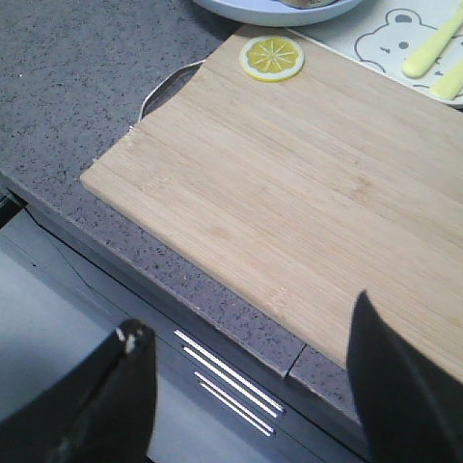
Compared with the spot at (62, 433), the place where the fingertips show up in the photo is higher.
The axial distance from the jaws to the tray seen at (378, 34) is 40.9 centimeters.
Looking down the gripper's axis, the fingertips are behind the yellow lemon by 36.0 centimeters.
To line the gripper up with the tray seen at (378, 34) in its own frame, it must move 7.7 centimeters up.
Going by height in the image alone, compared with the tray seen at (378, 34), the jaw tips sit lower.
